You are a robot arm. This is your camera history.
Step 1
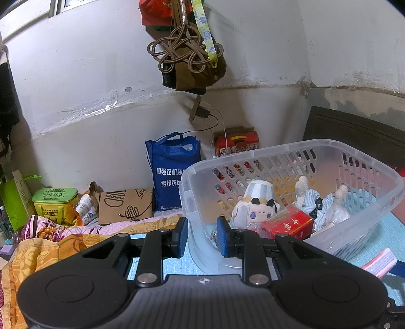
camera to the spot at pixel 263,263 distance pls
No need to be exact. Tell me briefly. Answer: Roughly 7 centimeters from the viewpoint.
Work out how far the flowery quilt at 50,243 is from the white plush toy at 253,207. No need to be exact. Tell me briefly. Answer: It's about 83 centimeters.
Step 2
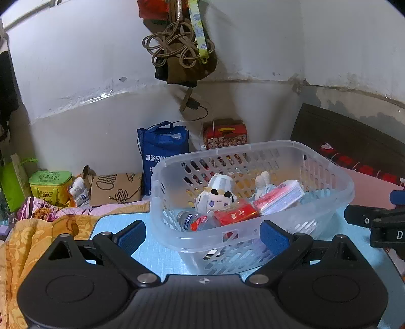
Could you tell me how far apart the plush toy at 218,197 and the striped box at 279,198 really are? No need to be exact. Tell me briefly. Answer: I get 10 centimeters.
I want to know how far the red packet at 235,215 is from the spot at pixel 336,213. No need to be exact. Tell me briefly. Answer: Roughly 24 centimeters in a straight line.
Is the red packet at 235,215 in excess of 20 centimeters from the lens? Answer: Yes
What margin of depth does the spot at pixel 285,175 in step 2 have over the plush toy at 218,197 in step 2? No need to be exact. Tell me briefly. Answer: Close to 5 centimeters.
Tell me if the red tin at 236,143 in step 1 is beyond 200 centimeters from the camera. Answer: No
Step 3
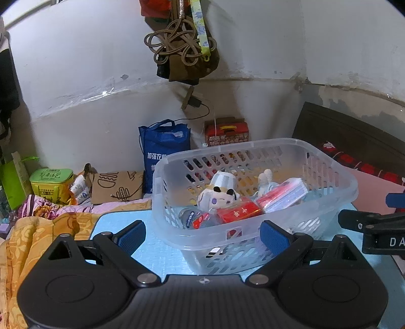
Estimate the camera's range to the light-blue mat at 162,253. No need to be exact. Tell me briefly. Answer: It's about 29 centimeters away.
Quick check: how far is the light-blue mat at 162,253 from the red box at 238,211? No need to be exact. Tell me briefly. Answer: Somewhere around 14 centimeters.
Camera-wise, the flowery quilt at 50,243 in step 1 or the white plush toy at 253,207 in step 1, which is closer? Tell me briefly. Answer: That's the white plush toy.
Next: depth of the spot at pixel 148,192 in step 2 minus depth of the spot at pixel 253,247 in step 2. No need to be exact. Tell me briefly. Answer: 76 centimeters behind.
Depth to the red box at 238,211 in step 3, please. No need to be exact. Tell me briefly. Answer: It's 27 centimeters away.
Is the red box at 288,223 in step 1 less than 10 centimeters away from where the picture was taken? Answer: No
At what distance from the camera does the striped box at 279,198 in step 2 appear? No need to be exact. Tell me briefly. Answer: That's 25 centimeters.
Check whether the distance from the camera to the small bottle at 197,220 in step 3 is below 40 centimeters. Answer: Yes
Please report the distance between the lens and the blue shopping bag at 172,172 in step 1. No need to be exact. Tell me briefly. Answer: 87 centimeters from the camera.
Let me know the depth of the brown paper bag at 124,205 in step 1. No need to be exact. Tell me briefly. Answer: I'd say 91 centimeters.
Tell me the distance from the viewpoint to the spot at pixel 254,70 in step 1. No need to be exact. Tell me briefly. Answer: 93 centimeters from the camera.
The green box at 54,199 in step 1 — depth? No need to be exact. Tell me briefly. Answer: I'd say 74 centimeters.
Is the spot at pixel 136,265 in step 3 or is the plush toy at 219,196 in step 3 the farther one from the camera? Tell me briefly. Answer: The plush toy at 219,196 in step 3, by depth.
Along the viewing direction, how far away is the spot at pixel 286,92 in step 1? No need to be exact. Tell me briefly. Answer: Depth: 104 centimeters.
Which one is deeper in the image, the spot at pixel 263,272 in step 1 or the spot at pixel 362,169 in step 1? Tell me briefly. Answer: The spot at pixel 362,169 in step 1, it's more distant.
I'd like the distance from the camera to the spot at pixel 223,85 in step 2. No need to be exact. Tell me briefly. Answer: Looks like 97 centimeters.
